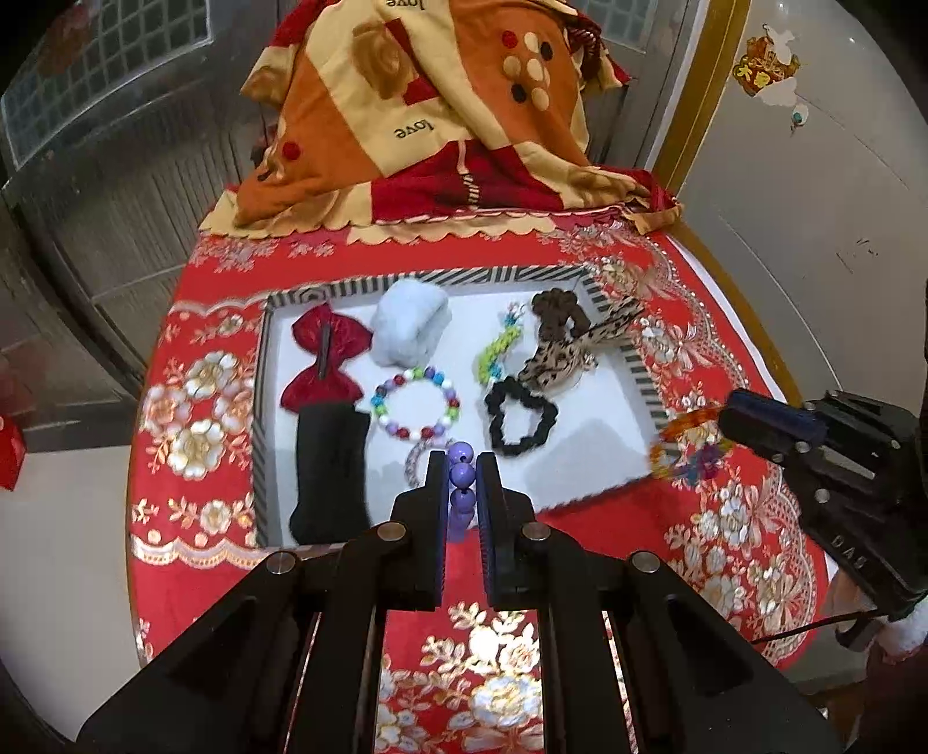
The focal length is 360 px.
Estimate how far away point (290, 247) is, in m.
0.388
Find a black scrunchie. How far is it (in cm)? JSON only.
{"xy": [510, 385], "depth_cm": 29.0}
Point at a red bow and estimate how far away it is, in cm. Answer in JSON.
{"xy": [336, 339], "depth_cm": 29.8}
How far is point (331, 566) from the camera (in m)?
0.072
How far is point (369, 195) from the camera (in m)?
0.404
